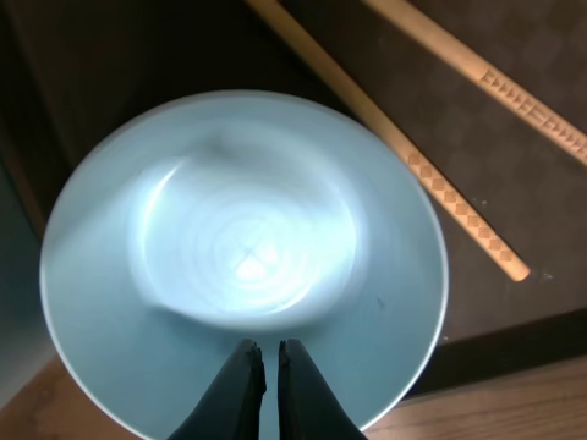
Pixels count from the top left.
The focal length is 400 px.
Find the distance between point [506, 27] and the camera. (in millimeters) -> 144 mm.
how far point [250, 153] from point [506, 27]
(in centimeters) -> 10.0 cm.
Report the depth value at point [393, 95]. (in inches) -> 5.8 in.
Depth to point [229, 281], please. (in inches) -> 6.2 in.
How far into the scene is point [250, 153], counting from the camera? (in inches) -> 5.4 in.
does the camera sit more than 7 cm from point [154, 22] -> Yes.
